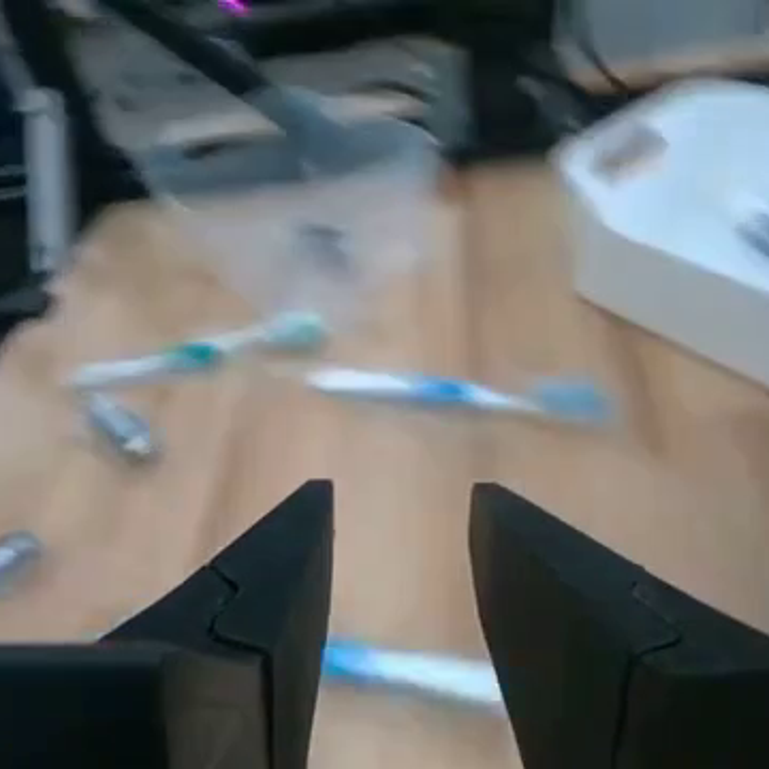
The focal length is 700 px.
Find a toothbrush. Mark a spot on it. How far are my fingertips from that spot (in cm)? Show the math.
Where the fingertips would meet: pixel (416, 506), depth ~ 10.9 cm
Toothbrush: pixel (291, 332), depth ~ 42.4 cm
Ahead = object depth - fingertip depth = 42.4 - 10.9 = 31.5 cm
Right of the fingertips ~ -4.5 cm
Down from the fingertips ~ -5.3 cm
Total distance = sqrt(ahead**2 + right**2 + down**2) = sqrt(31.5**2 + (-4.5)**2 + (-5.3)**2) = 32.3 cm
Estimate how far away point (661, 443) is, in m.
0.32
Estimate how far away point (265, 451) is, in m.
0.36
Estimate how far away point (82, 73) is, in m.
0.58
